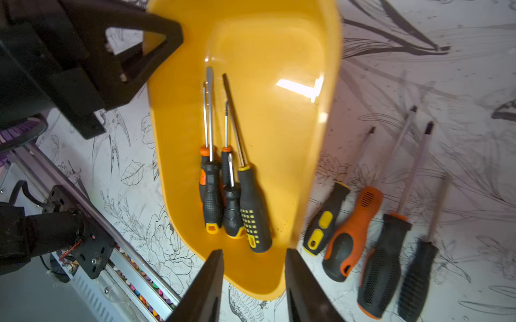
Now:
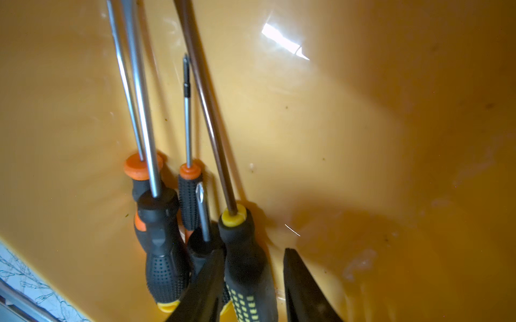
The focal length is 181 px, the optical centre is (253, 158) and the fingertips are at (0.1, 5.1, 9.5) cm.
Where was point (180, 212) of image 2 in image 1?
[221, 171]
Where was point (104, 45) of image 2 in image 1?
[199, 101]
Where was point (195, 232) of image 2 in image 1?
[227, 185]
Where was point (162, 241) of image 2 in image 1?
[212, 183]
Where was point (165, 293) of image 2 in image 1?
[211, 216]
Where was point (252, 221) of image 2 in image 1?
[253, 171]
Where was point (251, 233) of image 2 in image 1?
[253, 176]
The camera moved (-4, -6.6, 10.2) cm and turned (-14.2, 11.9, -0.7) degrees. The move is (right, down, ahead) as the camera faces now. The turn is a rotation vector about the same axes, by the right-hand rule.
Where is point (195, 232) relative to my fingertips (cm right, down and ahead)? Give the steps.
In image 1: (227, 185)
Lens distortion: small
Corrected for the turn = (227, 185) rotated by (14.2, -11.9, 0.7) degrees = (187, 139)
Parallax in y = 139 - 232 = -93 px
Pixels from centre = 139 - 158 = -19 px
Depth = (focal length × move down - pixels from centre × move ahead) / parallax = (181 × (-6.6) - (-19) × 10.2) / (-93) = (-1194.6 - (-193.8)) / (-93) = -1000.8 / (-93) = 10.8 cm
Right of the camera ≈ -3.4 cm
Down from the camera ≈ 4.1 cm
From the fingertips = (right, down, depth) - fingertips = (-3.4, 4.1, 10.8) - (0.1, 5.1, 9.5) = (-3.5, -1.0, 1.3) cm
Is that point where the fingertips would close? maybe
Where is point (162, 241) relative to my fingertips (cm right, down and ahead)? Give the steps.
In image 1: (212, 183)
Lens distortion: small
Corrected for the turn = (212, 183) rotated by (14.2, -11.9, 0.7) degrees = (170, 137)
Parallax in y = 137 - 241 = -104 px
Pixels from centre = 137 - 158 = -21 px
Depth = (focal length × move down - pixels from centre × move ahead) / parallax = (181 × (-6.6) - (-21) × 10.2) / (-104) = (-1194.6 - (-214.2)) / (-104) = -980.4 / (-104) = 9.4 cm
Right of the camera ≈ -4.7 cm
Down from the camera ≈ 4.0 cm
From the fingertips = (right, down, depth) - fingertips = (-4.7, 4.0, 9.4) - (0.1, 5.1, 9.5) = (-4.8, -1.1, -0.1) cm
Is that point where the fingertips would close? maybe
